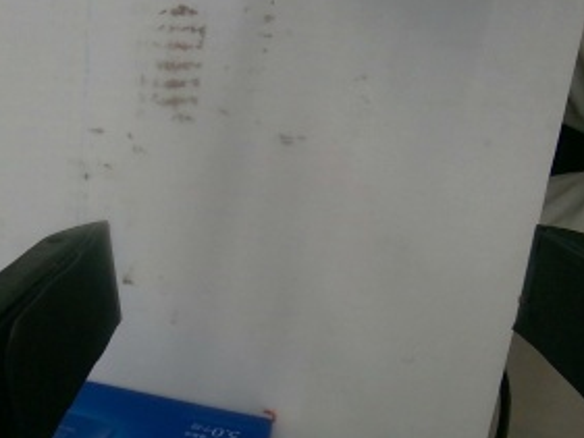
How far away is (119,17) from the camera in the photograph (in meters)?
0.286

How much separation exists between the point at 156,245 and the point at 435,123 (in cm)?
19.6

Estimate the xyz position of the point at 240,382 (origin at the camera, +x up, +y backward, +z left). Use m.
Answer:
(-0.114, -0.309, 0.036)

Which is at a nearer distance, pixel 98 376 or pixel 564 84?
pixel 564 84

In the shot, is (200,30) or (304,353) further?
(304,353)

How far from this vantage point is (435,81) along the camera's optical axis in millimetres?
278

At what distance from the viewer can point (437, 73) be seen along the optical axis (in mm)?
277

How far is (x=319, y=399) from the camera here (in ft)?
1.007

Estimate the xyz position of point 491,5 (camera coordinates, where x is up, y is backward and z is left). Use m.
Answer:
(0.126, -0.271, -0.117)

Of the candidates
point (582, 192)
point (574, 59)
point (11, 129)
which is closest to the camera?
point (574, 59)

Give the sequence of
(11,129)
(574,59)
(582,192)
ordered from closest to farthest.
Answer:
(574,59) < (11,129) < (582,192)

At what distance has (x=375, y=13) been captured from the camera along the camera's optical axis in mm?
275

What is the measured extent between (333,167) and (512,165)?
0.108m

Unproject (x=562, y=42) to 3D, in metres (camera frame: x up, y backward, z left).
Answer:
(0.103, -0.271, -0.158)

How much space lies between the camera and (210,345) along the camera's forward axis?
0.308 metres

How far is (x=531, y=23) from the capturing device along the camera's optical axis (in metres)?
0.271

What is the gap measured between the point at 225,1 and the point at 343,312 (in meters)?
0.212

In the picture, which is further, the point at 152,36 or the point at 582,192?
the point at 582,192

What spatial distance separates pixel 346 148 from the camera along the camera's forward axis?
28.6cm

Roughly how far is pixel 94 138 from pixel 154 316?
12.8 cm

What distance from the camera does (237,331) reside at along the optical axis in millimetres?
305

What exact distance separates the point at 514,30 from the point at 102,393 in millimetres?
355

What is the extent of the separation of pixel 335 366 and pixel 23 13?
312 mm
